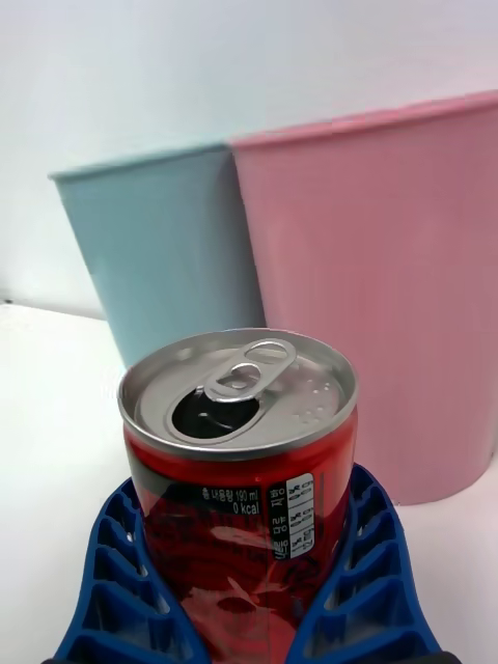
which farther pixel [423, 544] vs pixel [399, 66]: pixel [399, 66]
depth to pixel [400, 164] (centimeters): 16.2
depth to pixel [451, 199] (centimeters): 17.0
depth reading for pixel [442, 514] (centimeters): 24.4
